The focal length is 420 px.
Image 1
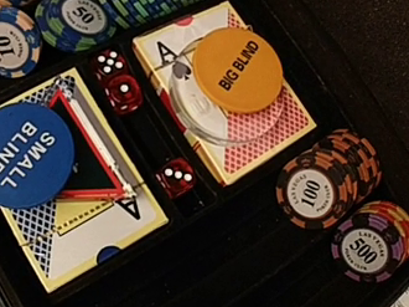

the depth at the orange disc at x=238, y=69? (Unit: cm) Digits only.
20.9

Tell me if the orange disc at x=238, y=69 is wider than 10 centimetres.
No

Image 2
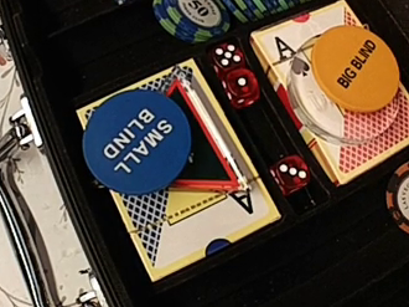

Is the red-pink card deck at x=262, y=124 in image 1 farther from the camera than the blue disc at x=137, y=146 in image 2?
Yes

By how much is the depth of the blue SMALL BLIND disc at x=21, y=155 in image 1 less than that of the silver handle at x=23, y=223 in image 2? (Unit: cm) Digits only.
2.9

